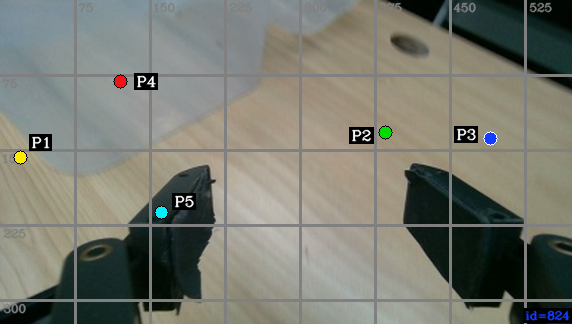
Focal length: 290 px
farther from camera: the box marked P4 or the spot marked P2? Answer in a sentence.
The spot marked P2 is deeper.

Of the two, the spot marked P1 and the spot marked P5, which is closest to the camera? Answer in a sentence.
The spot marked P5 is in front.

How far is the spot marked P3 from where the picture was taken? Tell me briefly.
Close to 270 mm.

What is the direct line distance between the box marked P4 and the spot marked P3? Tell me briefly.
About 303 mm.

